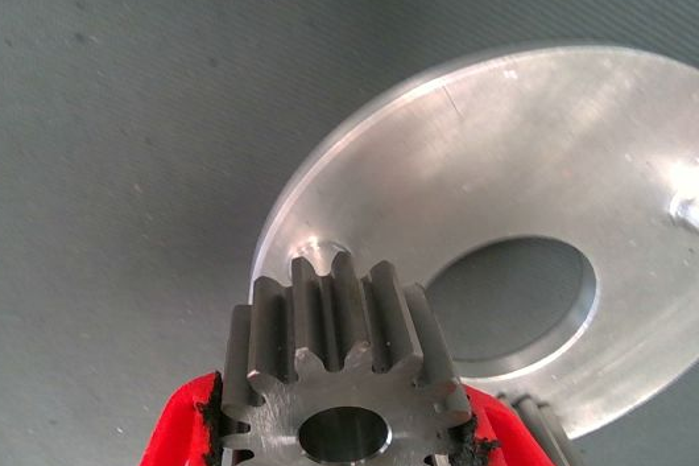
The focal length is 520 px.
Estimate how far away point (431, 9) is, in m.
0.102
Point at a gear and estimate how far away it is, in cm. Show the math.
Position in the image: (343, 396)
Endpoints: (225, 379), (453, 370)
Size in pixels = √((453 - 225)² + (379 - 370)²) = 228 px
True size ≈ 3.6 cm
Depth = focal length · true size / size in pixels = 520 · 3.6 / 228 = 8.2 cm
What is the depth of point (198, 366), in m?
0.154
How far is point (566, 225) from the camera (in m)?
0.126
